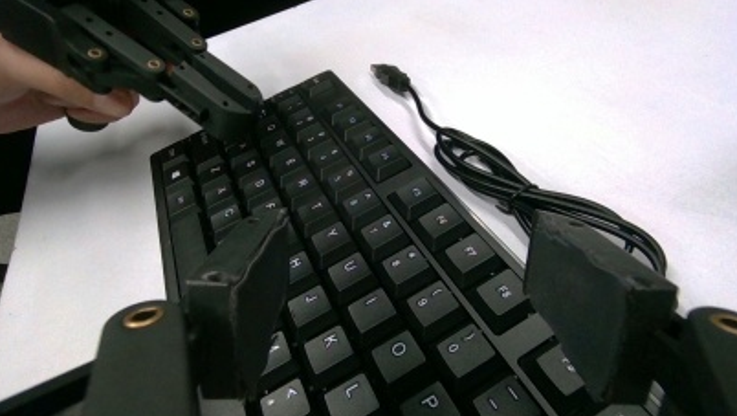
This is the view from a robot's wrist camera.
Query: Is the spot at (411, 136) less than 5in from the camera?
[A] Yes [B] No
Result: [B]
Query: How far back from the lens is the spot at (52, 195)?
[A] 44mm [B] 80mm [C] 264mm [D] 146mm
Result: [C]
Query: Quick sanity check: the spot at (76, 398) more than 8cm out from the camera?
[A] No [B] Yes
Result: [B]
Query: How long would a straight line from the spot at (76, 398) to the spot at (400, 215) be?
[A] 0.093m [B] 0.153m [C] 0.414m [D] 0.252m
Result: [B]
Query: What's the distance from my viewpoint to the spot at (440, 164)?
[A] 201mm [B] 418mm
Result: [A]
